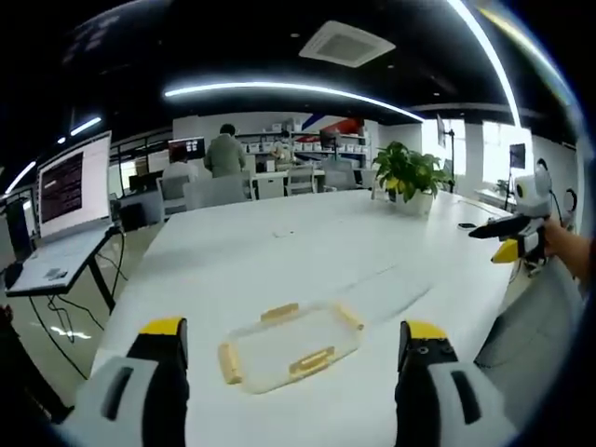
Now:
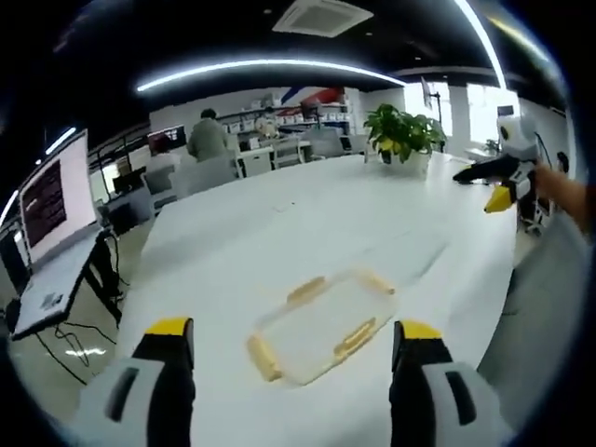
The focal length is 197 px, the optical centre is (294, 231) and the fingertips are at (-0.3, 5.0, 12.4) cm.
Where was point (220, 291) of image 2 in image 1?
[207, 301]
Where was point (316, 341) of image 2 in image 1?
[278, 357]
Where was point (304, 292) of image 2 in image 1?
[278, 315]
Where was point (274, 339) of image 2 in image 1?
[242, 349]
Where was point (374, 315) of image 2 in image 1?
[334, 345]
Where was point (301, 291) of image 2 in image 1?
[274, 312]
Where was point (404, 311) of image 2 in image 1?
[367, 347]
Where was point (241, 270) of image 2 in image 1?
[230, 286]
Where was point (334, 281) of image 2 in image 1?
[310, 309]
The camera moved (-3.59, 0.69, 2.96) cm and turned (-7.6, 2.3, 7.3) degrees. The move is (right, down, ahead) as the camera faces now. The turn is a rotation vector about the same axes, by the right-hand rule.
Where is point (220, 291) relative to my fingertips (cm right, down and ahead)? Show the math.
Same point in image 1: (207, 301)
Lens distortion: too large to triangulate
Depth: about 30.8 cm
Right of the camera: about -12.7 cm
Down from the camera: about 10.4 cm
Offset = (right, down, depth) - fingertips = (-12.7, 10.4, 30.8) - (-0.3, 5.0, 12.4) = (-12.4, 5.4, 18.4) cm
If I closed now, would that point be between the fingertips? no
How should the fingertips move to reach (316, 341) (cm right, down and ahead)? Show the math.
Same point in image 1: (278, 357)
Lens distortion: too large to triangulate
Depth: about 21.0 cm
Right of the camera: about 2.6 cm
Down from the camera: about 13.3 cm
Offset = (right, down, depth) - fingertips = (2.6, 13.3, 21.0) - (-0.3, 5.0, 12.4) = (2.9, 8.3, 8.6) cm
If I closed now, would that point be between the fingertips? no
